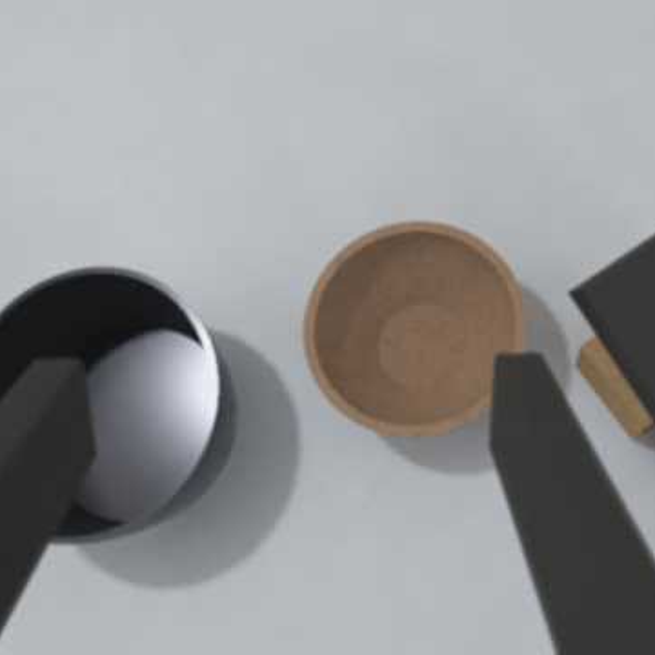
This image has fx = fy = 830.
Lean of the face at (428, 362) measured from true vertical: 90°
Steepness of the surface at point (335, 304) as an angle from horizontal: 65°
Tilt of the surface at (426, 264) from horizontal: 54°
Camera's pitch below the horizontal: 69°
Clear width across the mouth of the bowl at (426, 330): 3.1 inches
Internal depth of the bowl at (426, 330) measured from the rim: 1.3 inches
